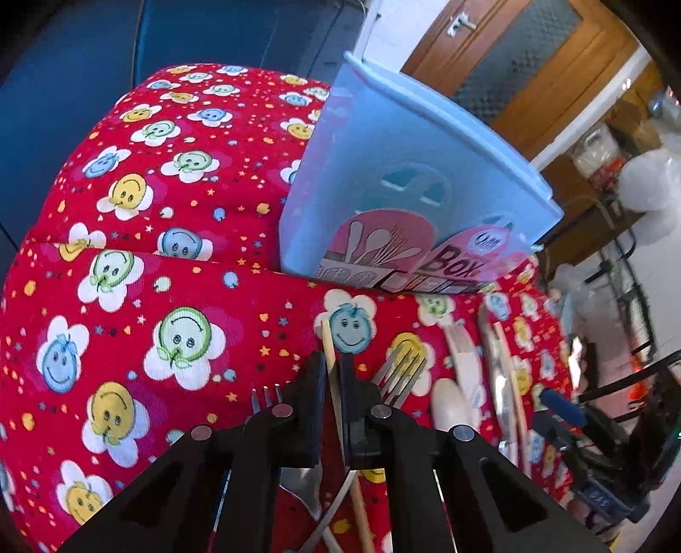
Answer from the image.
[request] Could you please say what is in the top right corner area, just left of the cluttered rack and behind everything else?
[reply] It is a brown wooden door with a dark patterned panel.
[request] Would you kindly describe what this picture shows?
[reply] A dark two-fingered gripper reaches over a red cloth with smiling flowers, where forks, a spoon, a knife and chopsticks lie in front of a light blue plastic box.
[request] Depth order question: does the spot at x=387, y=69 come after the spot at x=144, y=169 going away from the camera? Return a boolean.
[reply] False
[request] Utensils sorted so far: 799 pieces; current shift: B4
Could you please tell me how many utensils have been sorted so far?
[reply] 799 pieces.
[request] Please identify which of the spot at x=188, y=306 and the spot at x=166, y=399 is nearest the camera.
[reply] The spot at x=166, y=399
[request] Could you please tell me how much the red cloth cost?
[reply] Sorry, the photo can't show that.
